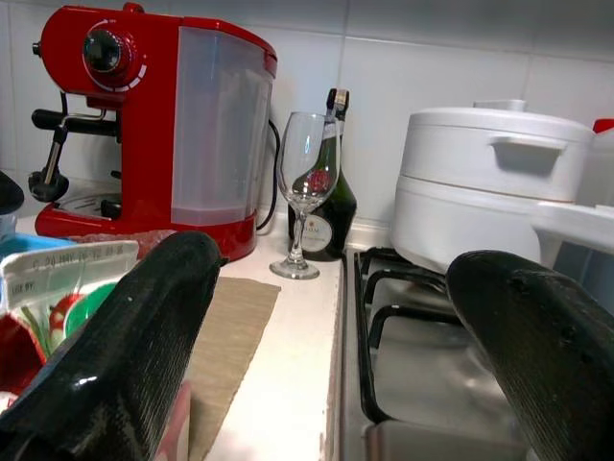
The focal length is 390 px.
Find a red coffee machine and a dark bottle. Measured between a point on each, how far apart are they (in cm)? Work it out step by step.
Red coffee machine: pixel (186, 82), depth ≈ 41.8 cm
Dark bottle: pixel (329, 221), depth ≈ 52.4 cm
Offset across the image ≈ 22.0 cm
Depth offset = 52.4 - 41.8 = 10.6 cm
Straight-line distance = √(offset across the image² + depth offset²) = √(22.0² + 10.6²) = 24.4 cm
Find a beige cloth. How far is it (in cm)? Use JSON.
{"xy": [240, 311], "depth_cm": 35.7}
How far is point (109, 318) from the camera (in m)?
0.062
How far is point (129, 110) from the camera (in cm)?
42.9
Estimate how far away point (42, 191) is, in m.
0.499
